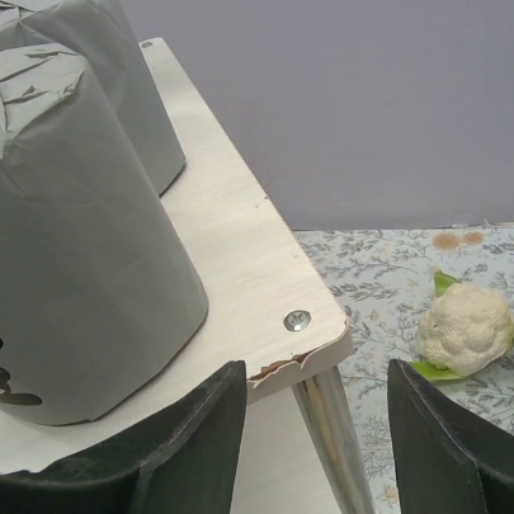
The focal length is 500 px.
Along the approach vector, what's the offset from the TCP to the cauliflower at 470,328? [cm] 24.6 cm forward.
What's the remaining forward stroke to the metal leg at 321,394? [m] 0.038 m from the fingertips.
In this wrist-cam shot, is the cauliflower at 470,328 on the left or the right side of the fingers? For the cauliflower at 470,328, it's right.
